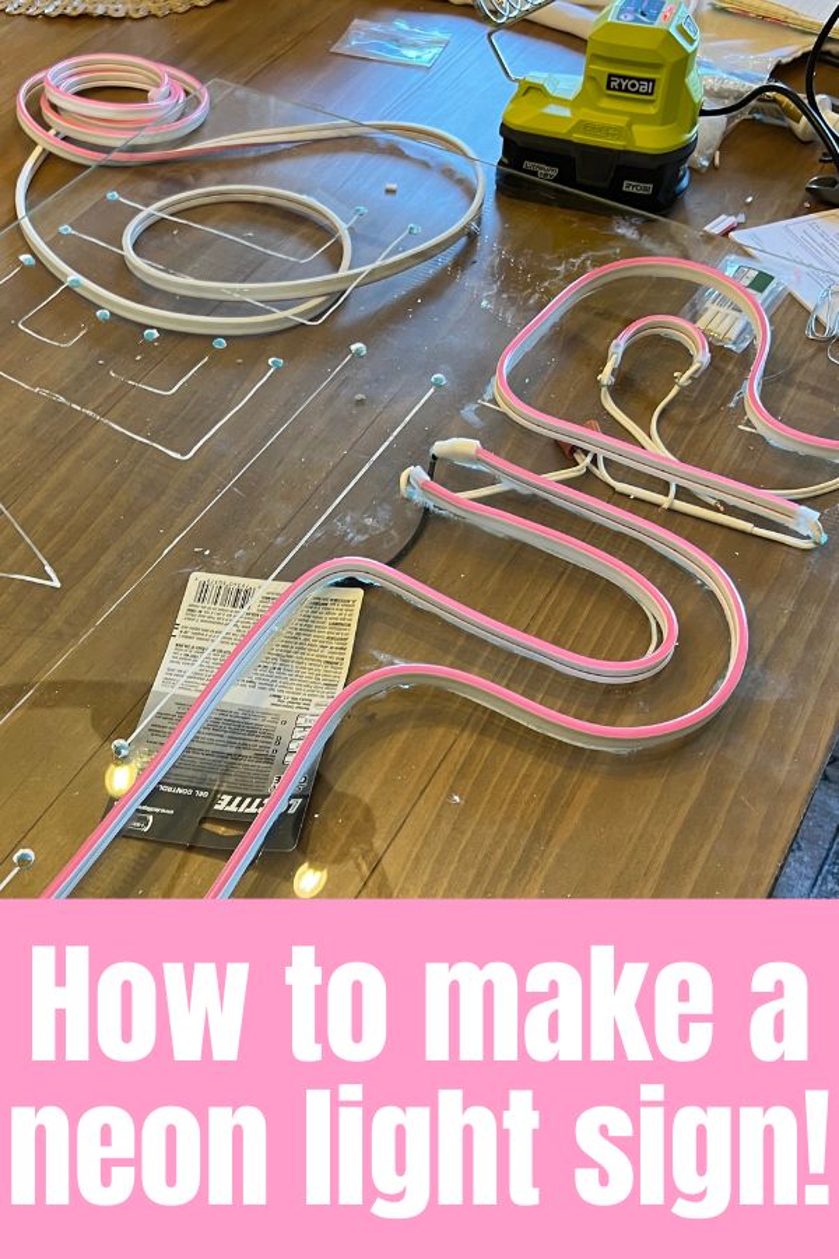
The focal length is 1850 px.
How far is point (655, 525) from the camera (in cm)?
102.8
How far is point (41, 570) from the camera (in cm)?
103.0
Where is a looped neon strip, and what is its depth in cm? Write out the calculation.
Location: (470, 626)
Opposite edges: (45, 894), (711, 558)
Apparent size = sqrt((711 - 45)**2 + (894 - 558)**2) = 746 px
Physical size ~ 39.6 cm
Distance = focal length * physical size / apparent size = 1850 * 39.6 / 746 = 98.2 cm
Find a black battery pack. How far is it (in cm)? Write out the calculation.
Location: (592, 171)
Opposite edges: (499, 162), (688, 181)
Apparent size = sqrt((688 - 499)**2 + (181 - 162)**2) = 190 px
Physical size ~ 12.2 cm
Distance = focal length * physical size / apparent size = 1850 * 12.2 / 190 = 118.8 cm
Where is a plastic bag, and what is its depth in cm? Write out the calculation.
Location: (392, 42)
Opposite edges: (339, 39), (443, 48)
Apparent size = sqrt((443 - 339)**2 + (48 - 39)**2) = 104 px
Physical size ~ 7.7 cm
Distance = focal length * physical size / apparent size = 1850 * 7.7 / 104 = 137.0 cm
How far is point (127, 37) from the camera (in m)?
1.37
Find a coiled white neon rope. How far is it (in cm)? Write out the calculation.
Location: (150, 143)
Opposite edges: (20, 122), (435, 256)
Apparent size = sqrt((435 - 20)**2 + (256 - 122)**2) = 436 px
Physical size ~ 30.0 cm
Distance = focal length * physical size / apparent size = 1850 * 30.0 / 436 = 127.3 cm
